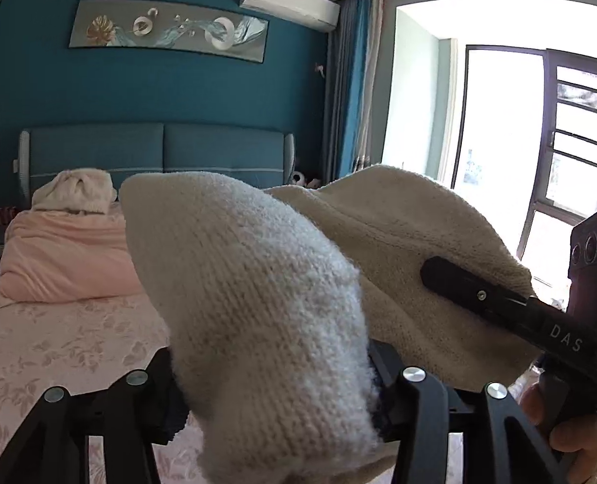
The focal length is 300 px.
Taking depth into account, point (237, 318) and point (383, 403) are 0.045 m apart.
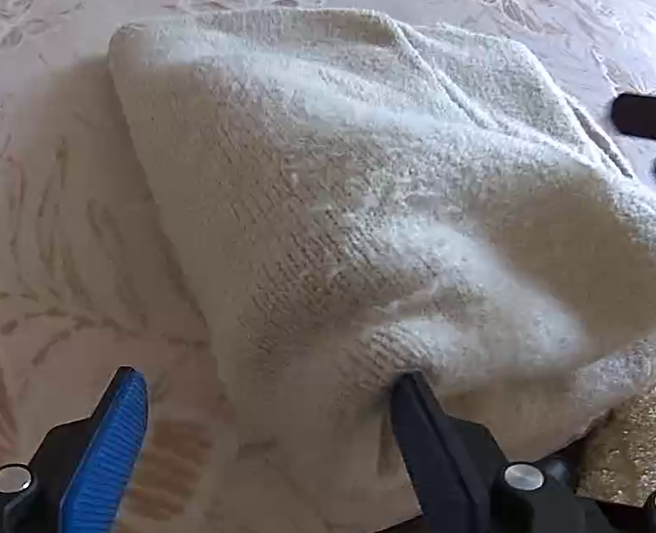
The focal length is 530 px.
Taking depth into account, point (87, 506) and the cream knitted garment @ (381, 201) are 0.129 m apart.
